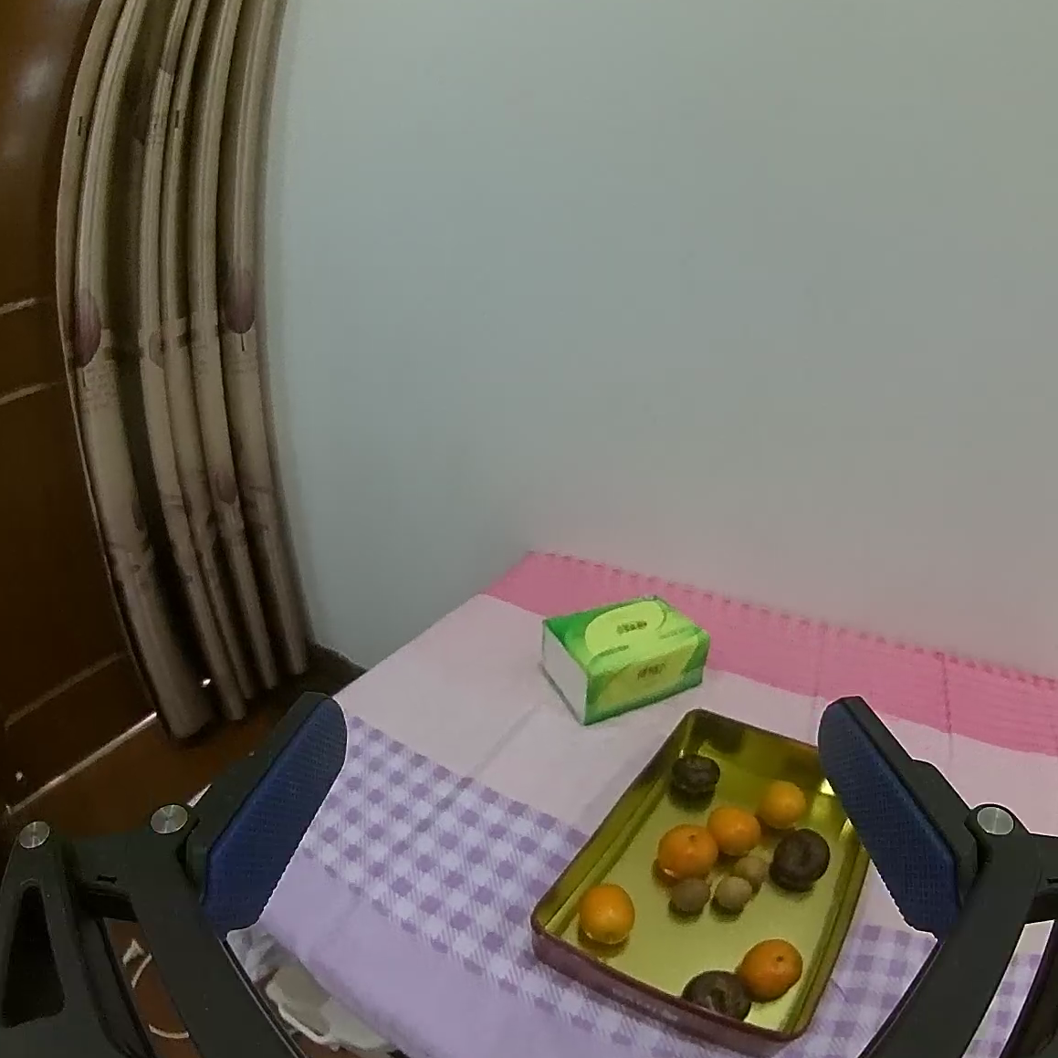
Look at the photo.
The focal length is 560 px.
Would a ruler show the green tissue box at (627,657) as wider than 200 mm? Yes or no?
No

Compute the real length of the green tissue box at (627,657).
I'd put the green tissue box at (627,657) at 154 mm.

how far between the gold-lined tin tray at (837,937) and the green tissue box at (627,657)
Looks like 294 mm.

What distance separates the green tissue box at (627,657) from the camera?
485 mm.

